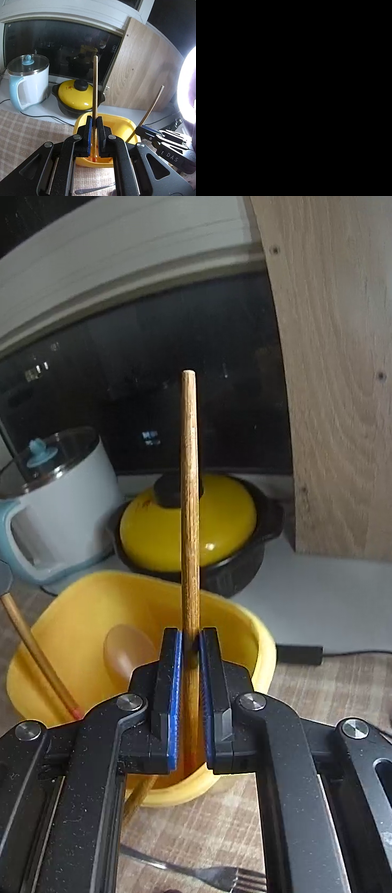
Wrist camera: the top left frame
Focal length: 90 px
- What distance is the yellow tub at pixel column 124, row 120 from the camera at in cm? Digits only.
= 21.7
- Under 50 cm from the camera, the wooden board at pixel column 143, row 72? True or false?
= True.
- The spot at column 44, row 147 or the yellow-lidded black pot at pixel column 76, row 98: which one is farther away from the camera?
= yellow-lidded black pot at pixel column 76, row 98
